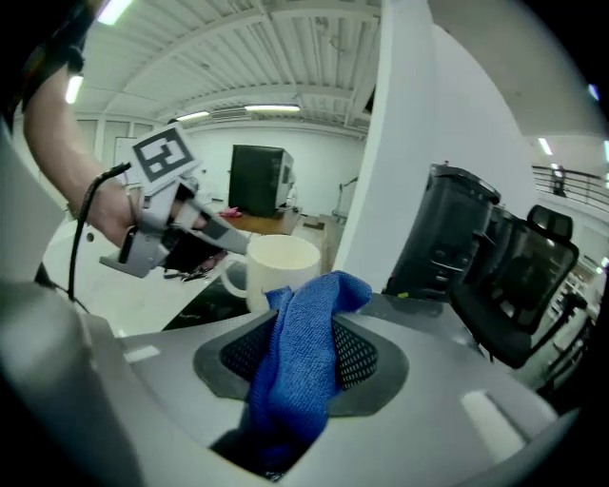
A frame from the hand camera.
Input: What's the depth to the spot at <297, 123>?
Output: 309.6 centimeters.
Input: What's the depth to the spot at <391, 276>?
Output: 87.2 centimeters.
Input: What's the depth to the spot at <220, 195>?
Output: 434.0 centimeters.
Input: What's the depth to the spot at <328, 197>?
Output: 391.5 centimeters.
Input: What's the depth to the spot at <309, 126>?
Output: 307.8 centimeters.
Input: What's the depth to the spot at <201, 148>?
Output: 379.5 centimeters.
